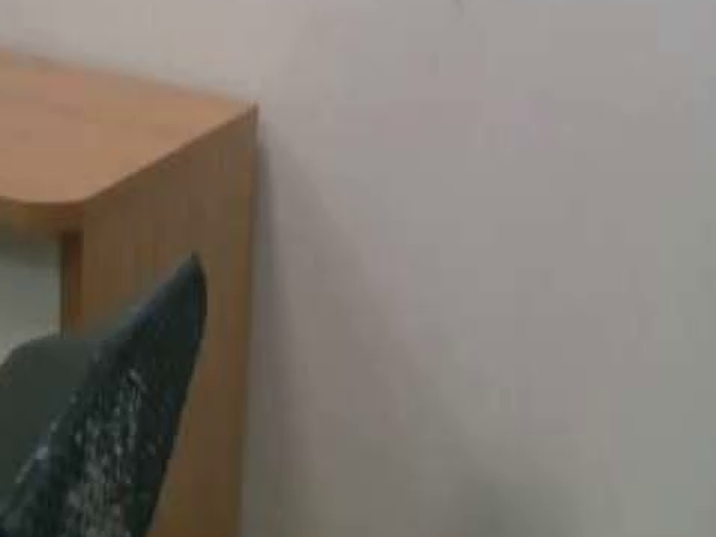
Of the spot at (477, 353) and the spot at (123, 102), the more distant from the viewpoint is the spot at (477, 353).
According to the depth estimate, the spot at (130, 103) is 636mm from the camera.
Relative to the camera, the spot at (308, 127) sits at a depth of 726mm.
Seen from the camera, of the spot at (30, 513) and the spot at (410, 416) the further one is the spot at (410, 416).
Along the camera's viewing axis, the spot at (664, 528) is 784mm out.
